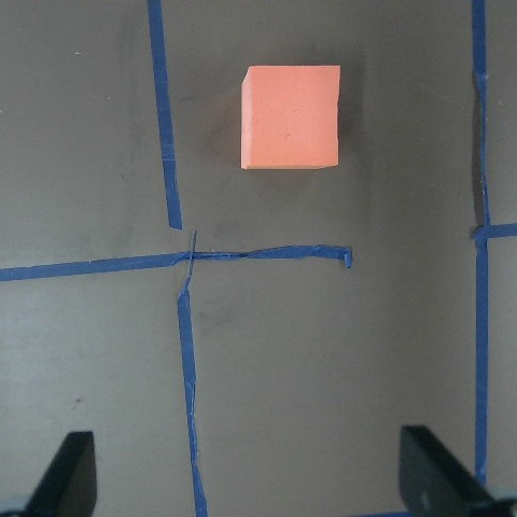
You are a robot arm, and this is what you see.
Distance, please: fingertips to the orange block at pixel column 289, row 123. (in cm)
Answer:
about 22.1 centimetres
